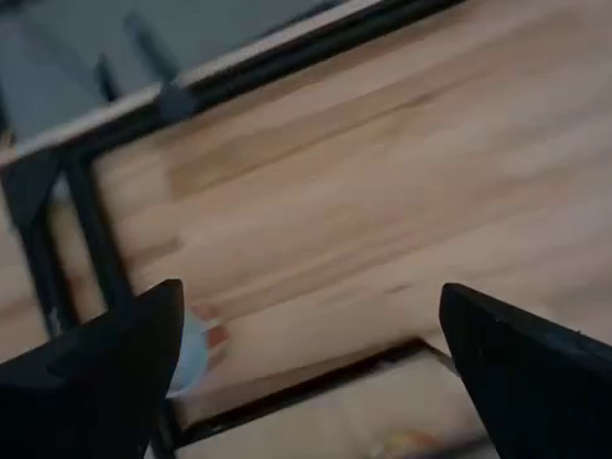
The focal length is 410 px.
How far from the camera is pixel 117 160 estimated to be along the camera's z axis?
1.191ft

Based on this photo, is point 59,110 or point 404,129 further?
point 59,110

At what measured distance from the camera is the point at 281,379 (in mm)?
334

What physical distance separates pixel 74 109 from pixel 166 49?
10.8 cm

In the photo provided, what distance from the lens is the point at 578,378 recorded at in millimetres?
67

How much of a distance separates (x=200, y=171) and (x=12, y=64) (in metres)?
0.252

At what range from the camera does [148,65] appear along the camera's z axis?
0.366 metres

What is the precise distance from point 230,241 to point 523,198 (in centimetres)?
24.0

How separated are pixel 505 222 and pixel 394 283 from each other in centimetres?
10.0

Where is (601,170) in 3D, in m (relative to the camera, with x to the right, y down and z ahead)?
(0.231, -0.047, 0.334)

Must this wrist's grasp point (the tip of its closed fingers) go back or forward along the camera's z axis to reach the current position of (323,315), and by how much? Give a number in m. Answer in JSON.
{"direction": "forward", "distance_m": 0.228}

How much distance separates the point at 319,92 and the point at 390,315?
0.643 feet

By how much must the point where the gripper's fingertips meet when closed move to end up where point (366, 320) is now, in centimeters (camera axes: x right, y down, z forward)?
(4.4, 5.3, 22.5)

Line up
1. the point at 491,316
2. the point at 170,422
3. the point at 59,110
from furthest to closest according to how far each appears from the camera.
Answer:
the point at 59,110
the point at 170,422
the point at 491,316

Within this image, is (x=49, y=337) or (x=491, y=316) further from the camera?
(x=49, y=337)

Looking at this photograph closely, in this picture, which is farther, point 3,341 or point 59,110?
point 59,110

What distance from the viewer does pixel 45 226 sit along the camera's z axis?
35.1 cm

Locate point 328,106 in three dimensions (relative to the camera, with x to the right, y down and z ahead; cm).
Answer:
(1.9, -10.5, 35.4)

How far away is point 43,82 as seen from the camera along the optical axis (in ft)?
1.316

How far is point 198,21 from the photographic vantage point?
0.369 metres

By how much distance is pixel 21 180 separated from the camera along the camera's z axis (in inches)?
13.63

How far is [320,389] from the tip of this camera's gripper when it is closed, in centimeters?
21.1

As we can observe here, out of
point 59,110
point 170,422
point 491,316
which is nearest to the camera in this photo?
point 491,316

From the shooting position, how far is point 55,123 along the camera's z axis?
392mm

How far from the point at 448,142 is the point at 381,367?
0.188m

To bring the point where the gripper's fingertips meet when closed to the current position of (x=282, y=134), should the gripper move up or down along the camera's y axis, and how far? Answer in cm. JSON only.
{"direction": "up", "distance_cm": 10.1}

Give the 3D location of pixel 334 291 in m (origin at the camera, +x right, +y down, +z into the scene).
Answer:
(0.023, 0.051, 0.339)
